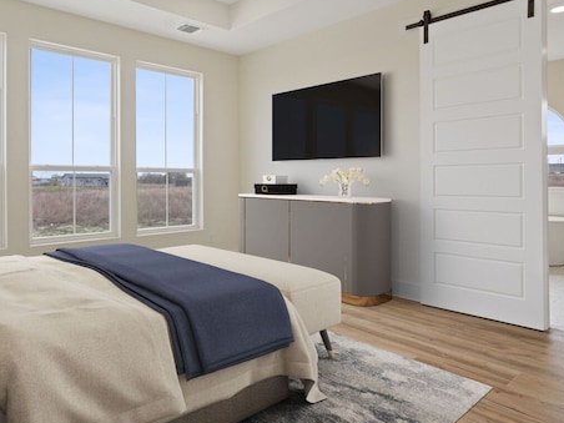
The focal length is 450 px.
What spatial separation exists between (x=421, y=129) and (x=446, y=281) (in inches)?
50.9

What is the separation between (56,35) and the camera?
13.5ft

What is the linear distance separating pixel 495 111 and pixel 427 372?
2.00 meters

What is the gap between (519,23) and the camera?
129 inches

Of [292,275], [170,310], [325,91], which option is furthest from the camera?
[325,91]

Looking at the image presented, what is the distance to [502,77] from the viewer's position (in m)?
3.37

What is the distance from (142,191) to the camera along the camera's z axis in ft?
16.3

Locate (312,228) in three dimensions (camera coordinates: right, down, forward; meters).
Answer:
(0.28, 0.15, 4.20)

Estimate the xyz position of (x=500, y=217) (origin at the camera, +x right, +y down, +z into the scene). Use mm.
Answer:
(1624, 39, 3451)

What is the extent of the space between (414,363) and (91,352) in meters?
1.91

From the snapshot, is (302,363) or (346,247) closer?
(302,363)

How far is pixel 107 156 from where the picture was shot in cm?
466

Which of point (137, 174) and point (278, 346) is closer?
point (278, 346)

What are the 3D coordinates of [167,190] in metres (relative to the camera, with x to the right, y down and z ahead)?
(-1.35, -0.25, 5.22)

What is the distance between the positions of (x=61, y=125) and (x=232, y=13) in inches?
83.7

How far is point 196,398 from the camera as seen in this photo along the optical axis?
172 cm

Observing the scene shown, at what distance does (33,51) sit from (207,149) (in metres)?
2.16

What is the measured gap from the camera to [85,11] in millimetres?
4151

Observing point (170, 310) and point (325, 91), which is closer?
point (170, 310)

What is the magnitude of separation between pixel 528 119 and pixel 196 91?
12.0 ft

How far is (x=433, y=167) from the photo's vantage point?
383cm

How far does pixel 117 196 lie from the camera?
471cm

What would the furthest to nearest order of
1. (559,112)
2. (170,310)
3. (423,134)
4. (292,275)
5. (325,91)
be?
(559,112) > (325,91) > (423,134) > (292,275) > (170,310)
